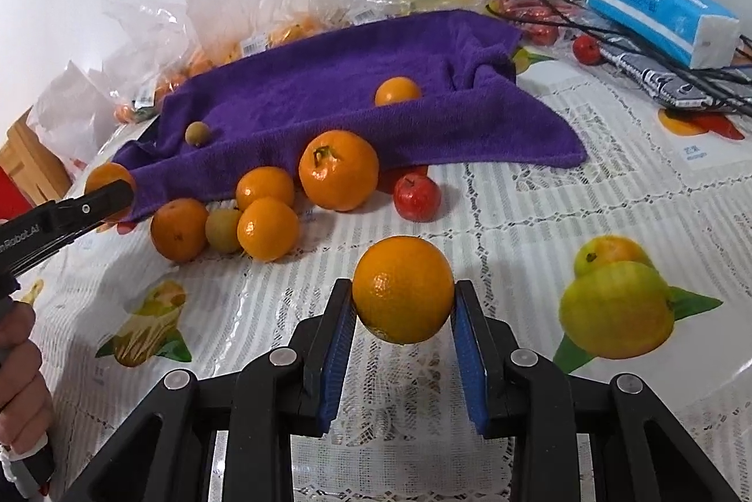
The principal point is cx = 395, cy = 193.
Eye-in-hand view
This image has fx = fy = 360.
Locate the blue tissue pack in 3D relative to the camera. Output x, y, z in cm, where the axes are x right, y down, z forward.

(22.8, -16.1, 21.2)

